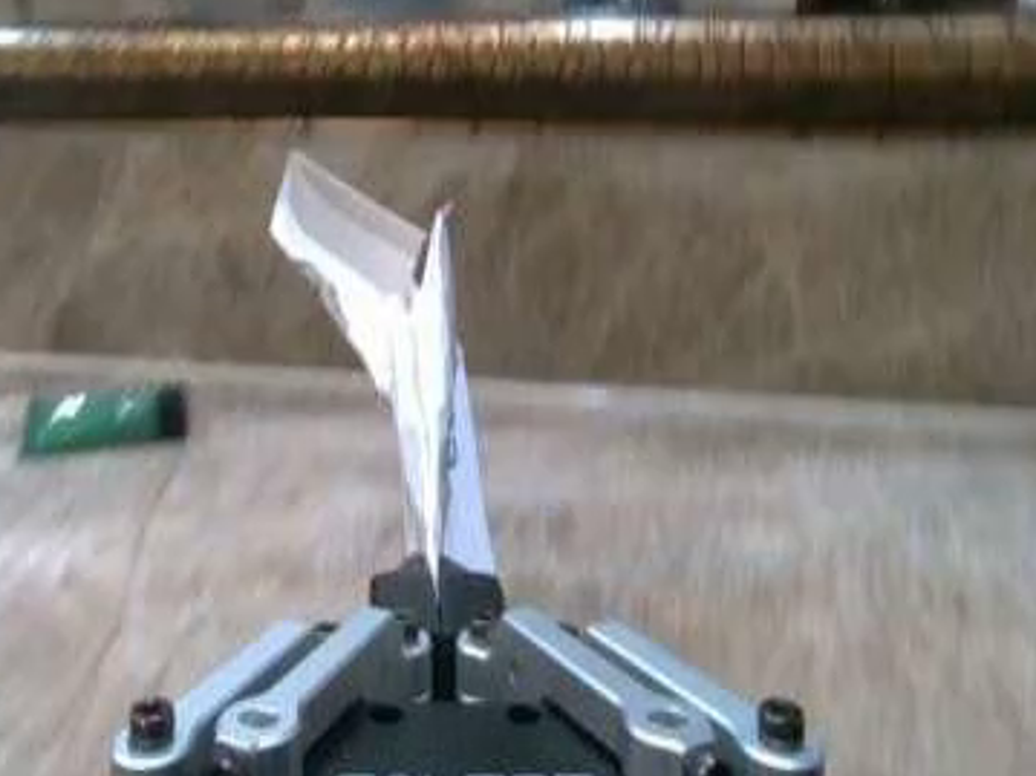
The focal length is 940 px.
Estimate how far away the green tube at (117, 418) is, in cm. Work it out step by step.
Real span ≈ 9.7 cm
Edge pixels: (27, 428), (185, 411)
Apparent span = √((185 - 27)² + (428 - 411)²) = 159 px
Distance = focal length · real span / apparent span = 940 · 9.7 / 159 = 57.3 cm
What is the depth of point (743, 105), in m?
0.539
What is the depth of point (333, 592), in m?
0.450
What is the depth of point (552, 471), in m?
0.529
